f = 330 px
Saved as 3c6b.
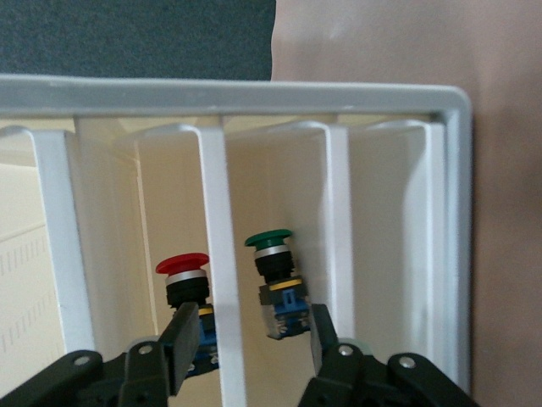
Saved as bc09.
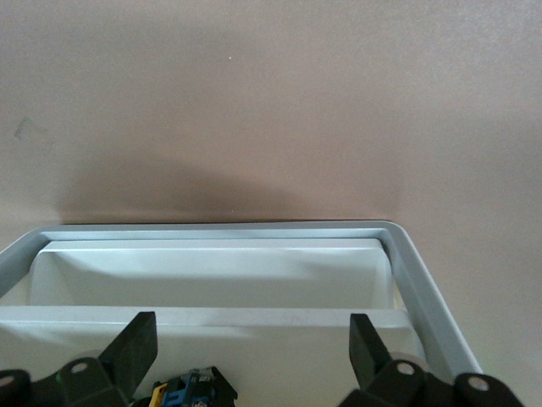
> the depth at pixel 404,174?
From the viewpoint of this photo, pixel 404,174 is 22.3cm away.
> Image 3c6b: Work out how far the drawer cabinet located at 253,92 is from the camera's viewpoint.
From the lens, the drawer cabinet located at 253,92 is about 15.1cm away.
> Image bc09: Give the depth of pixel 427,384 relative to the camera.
The estimated depth of pixel 427,384 from the camera is 10.1cm.
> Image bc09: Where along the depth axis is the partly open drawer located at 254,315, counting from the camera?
The range from the camera to the partly open drawer located at 254,315 is 17.6cm.
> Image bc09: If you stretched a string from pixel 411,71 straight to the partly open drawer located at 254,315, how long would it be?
The segment joining pixel 411,71 and the partly open drawer located at 254,315 has a length of 16.5cm.
